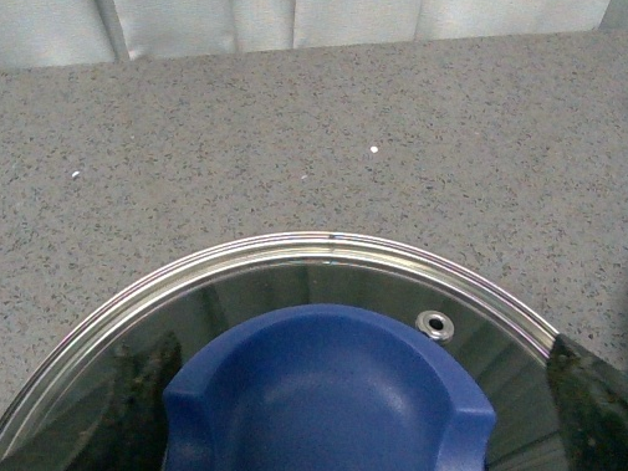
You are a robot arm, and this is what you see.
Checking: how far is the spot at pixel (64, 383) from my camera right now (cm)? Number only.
13.0
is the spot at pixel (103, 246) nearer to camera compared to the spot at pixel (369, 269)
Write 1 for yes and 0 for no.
0
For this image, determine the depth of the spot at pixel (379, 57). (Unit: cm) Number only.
38.5
